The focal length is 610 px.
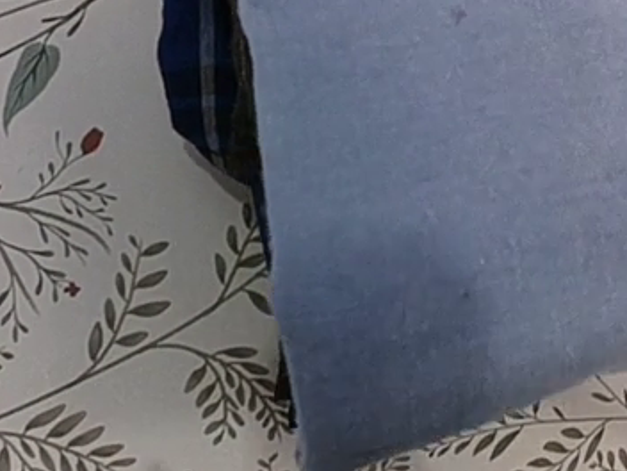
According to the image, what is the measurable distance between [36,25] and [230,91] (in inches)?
3.36

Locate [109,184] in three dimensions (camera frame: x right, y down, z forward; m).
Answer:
(-0.059, -0.014, 0.167)

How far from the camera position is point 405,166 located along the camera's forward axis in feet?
0.250

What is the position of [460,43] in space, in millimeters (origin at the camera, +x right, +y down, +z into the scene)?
(21, -26, 79)

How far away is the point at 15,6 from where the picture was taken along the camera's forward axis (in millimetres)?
178

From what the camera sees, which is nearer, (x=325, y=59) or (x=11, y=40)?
(x=325, y=59)

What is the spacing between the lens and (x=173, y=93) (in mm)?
149

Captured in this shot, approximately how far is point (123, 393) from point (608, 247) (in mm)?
127

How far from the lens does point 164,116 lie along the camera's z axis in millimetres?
175

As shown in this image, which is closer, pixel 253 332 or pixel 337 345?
pixel 337 345

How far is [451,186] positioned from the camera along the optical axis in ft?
0.246

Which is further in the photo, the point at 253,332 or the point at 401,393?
the point at 253,332

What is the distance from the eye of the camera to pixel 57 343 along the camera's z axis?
154 mm

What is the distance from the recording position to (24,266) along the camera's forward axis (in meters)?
0.157

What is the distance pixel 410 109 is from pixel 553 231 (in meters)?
0.024

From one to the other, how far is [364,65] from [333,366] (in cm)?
4.0

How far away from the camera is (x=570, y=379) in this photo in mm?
75

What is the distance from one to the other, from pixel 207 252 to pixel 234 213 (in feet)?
0.045

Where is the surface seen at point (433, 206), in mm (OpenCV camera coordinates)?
(15, -4, 75)

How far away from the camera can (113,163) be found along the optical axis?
0.555 feet
